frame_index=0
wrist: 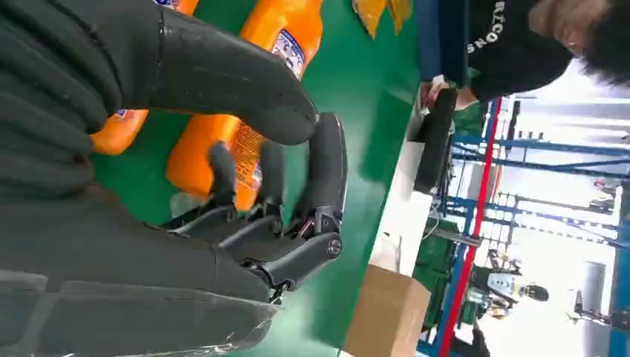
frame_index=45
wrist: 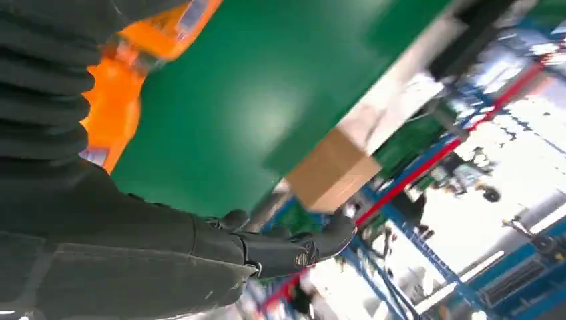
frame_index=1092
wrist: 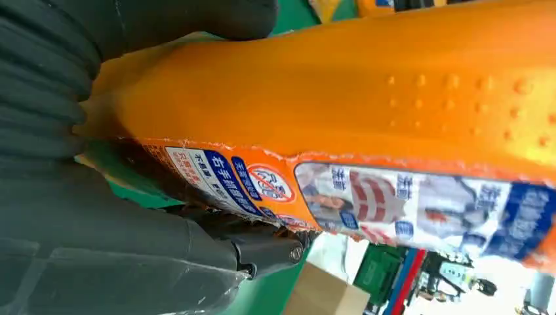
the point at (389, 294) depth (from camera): 200 cm
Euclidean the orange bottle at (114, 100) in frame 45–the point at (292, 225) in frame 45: 256 cm
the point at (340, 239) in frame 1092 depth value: 87 cm
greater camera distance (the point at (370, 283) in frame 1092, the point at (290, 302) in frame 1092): The point at (370, 283) in frame 1092
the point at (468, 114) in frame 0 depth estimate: 270 cm
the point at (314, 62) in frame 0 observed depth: 45 cm
